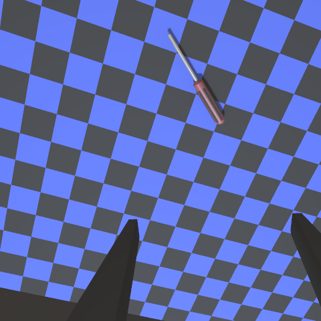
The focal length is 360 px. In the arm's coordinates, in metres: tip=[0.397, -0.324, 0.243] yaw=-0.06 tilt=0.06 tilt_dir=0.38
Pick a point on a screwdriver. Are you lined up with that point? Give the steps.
Screwdriver: at (202, 90)
Spot straight below the gripper: (184, 92)
Offset right in the picture: about 0.018 m
Offset up in the picture: about 0.005 m
Picture right, in the arm's axes = (cos(yaw), sin(yaw)) = (cos(-0.06), sin(-0.06)) = (0.998, -0.060)
Picture up, in the arm's axes = (-sin(yaw), cos(yaw)) = (0.060, 0.998)
Move = offset right * picture right + offset up * picture up = 0.018 * (0.998, -0.060) + 0.005 * (0.060, 0.998) = (0.018, 0.004) m
Goal = tip + move = (0.397, -0.324) + (0.018, 0.004) = (0.415, -0.320) m
Distance to move = sqrt(0.018^2 + 0.004^2) = 0.018 m
Lined up (within 0.02 m)? 0.018 < 0.02, so yes
